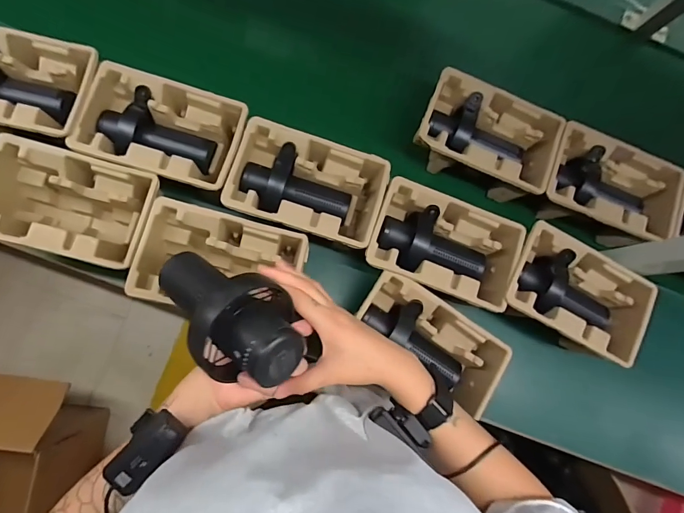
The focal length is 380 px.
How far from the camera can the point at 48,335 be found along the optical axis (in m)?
1.215

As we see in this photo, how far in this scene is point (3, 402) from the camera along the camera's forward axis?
1.017 meters

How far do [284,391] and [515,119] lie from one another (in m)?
0.575

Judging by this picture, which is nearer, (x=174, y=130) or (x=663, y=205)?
(x=174, y=130)

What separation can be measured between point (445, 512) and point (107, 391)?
1.300 meters

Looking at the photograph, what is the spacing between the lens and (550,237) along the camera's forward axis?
0.618 m

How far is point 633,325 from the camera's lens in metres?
0.622

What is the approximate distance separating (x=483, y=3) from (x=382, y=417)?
0.970 m

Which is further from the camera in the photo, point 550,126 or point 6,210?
point 550,126

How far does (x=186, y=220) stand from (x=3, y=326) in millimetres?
1154

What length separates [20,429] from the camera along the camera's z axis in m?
1.055

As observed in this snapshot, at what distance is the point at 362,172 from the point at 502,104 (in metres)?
0.259

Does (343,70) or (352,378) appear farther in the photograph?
(343,70)

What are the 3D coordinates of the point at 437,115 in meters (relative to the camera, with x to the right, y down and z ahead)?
(0.168, -0.252, 0.697)

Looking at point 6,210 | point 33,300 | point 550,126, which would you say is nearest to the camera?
point 6,210

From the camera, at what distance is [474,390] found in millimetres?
598

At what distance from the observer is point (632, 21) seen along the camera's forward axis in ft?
2.638

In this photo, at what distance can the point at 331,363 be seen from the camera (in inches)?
14.78

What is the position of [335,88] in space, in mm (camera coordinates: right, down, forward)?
(-19, -394, 903)

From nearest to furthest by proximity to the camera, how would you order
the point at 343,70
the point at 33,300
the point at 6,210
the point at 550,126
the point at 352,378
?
the point at 352,378 → the point at 6,210 → the point at 550,126 → the point at 343,70 → the point at 33,300

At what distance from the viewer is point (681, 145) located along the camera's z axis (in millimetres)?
1054

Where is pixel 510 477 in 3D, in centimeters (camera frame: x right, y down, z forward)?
(16.1, 21.3, 38.3)

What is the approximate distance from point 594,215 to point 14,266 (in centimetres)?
163.6
